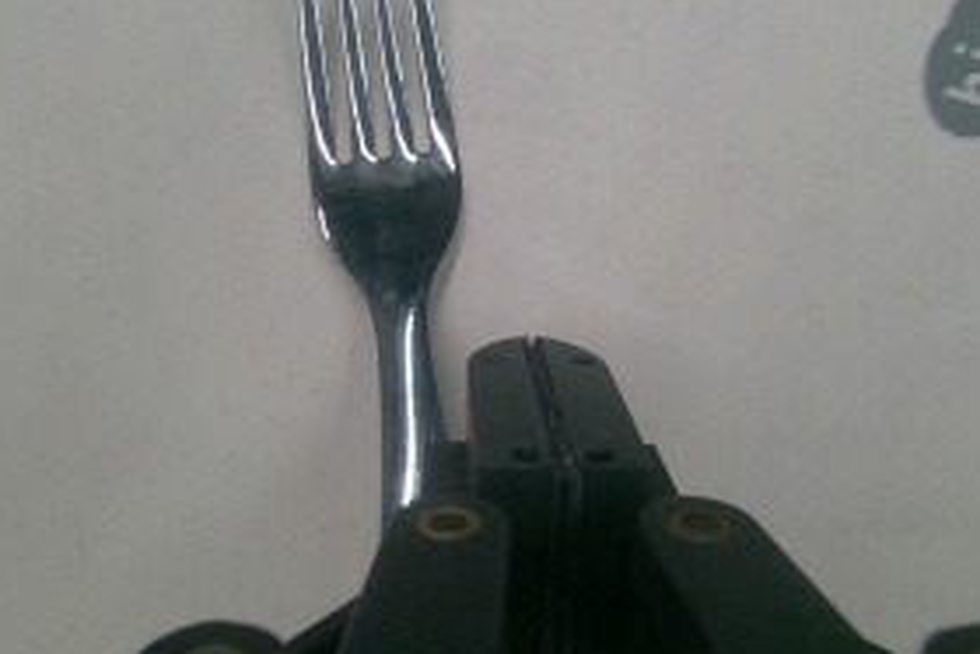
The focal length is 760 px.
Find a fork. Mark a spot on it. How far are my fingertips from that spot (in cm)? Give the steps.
Where the fingertips would meet: pixel (517, 410), depth ≈ 11.4 cm
Fork: pixel (386, 190), depth ≈ 12.5 cm
Forward = object depth − fingertip depth = 12.5 − 11.4 = 1.1 cm
Right of the fingertips ≈ -2.0 cm
Down from the fingertips ≈ -3.5 cm
Distance = √(forward² + right² + down²) = √(1.1² + (-2.0)² + (-3.5)²) = 4.2 cm
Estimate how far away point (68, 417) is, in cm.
11.9
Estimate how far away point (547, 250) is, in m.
0.124
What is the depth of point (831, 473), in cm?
11.6
